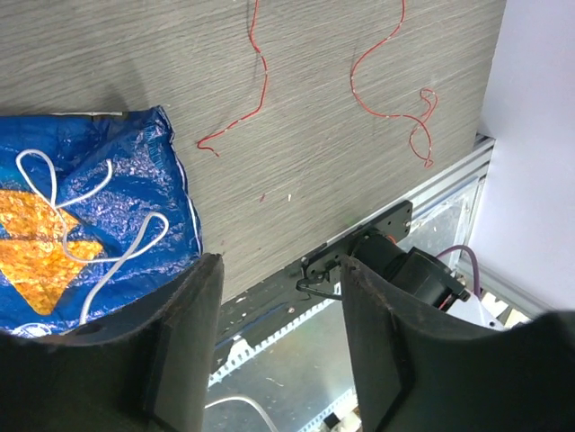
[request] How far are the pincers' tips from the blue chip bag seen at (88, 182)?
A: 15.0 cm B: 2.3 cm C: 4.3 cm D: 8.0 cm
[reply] A: 15.0 cm
